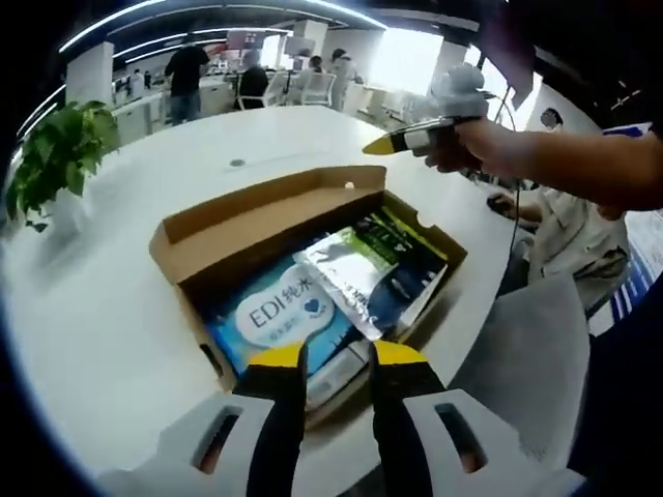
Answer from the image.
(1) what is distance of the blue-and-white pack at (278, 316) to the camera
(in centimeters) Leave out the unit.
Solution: 20.4
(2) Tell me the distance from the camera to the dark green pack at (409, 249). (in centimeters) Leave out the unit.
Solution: 26.4
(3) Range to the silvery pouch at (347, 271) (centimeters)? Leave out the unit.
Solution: 22.4
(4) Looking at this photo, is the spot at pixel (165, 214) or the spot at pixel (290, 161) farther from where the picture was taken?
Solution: spot at pixel (290, 161)
